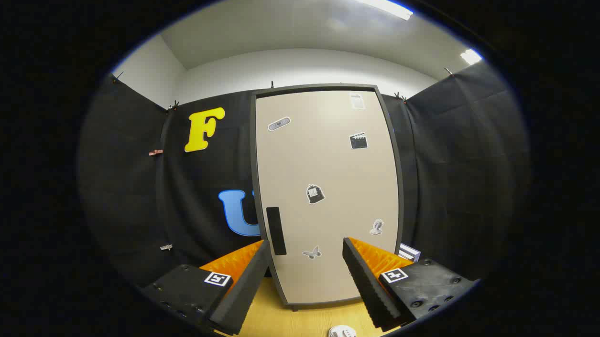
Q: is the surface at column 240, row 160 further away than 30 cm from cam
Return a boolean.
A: true
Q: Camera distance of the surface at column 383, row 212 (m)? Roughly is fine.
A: The depth is 0.32 m.
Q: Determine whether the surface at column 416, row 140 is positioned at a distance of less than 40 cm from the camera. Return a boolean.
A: false
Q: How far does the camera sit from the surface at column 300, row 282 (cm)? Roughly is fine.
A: Estimated at 31 cm.
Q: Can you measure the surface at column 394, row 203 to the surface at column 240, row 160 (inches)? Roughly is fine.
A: Approximately 27 in.
